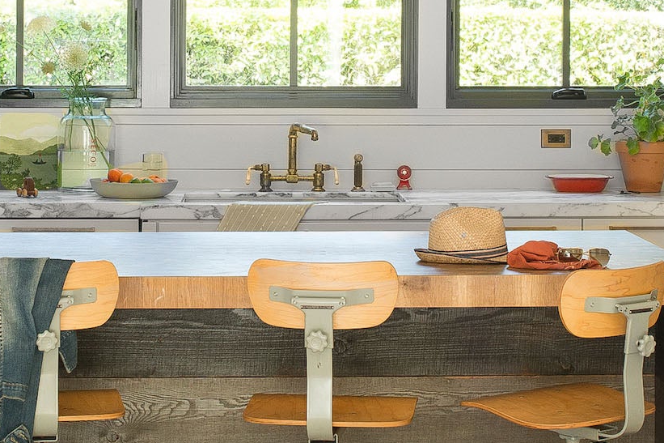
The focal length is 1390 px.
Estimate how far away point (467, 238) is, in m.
3.434
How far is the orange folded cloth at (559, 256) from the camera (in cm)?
330.3
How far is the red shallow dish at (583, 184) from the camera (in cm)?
555.1
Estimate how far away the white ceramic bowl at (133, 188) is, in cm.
524.6
